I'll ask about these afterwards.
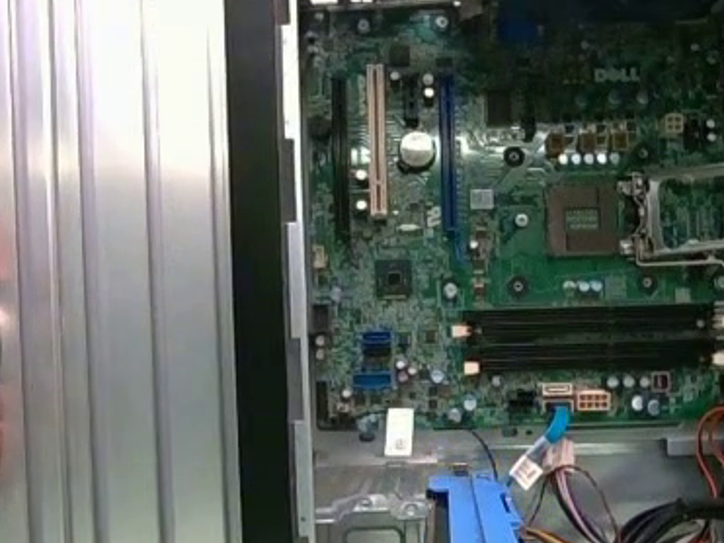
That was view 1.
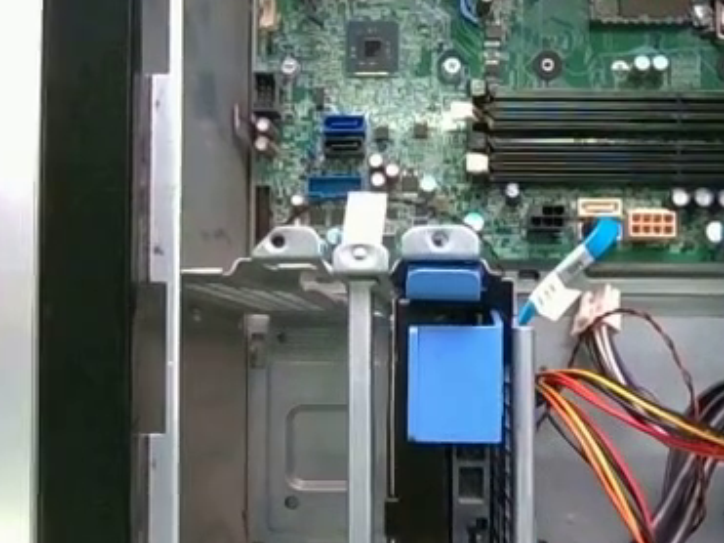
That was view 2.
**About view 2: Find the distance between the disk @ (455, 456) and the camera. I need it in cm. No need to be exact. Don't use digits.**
Seventeen centimetres.

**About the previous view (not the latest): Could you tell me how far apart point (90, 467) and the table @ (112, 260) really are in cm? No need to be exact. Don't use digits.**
Thirteen centimetres.

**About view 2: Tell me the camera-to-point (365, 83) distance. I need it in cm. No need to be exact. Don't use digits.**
Thirty-three centimetres.

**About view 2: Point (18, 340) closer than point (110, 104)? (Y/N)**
N.

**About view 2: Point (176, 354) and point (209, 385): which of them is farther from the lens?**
Point (209, 385).

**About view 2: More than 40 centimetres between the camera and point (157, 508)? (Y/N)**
N.

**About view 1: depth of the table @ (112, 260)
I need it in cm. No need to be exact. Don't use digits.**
Forty-nine centimetres.

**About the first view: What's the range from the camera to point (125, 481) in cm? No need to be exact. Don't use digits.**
Forty-eight centimetres.

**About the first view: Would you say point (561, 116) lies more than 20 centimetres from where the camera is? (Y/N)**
Y.

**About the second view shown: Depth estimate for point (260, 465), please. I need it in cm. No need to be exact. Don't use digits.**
Thirty-three centimetres.

